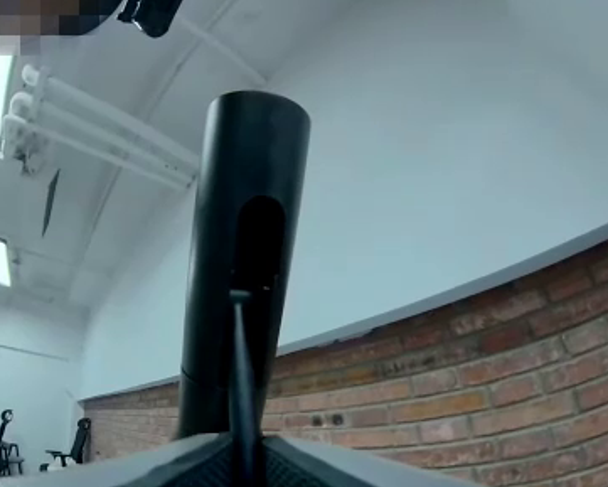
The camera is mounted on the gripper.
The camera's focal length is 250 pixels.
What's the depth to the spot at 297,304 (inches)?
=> The depth is 28.4 inches.
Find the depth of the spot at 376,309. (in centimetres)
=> 58.1 centimetres.
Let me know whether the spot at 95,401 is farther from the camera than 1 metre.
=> yes
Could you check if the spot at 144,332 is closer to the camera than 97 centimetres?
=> no
